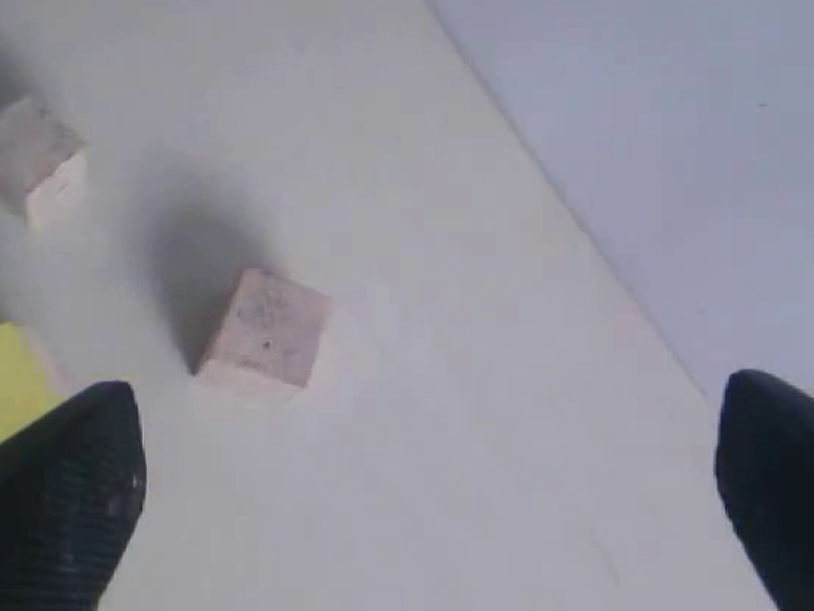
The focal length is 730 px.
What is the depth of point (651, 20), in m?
0.426
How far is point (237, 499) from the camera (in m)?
0.379
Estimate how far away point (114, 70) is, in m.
0.436
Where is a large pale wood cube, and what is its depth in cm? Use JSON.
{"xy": [264, 347], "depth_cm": 36.1}
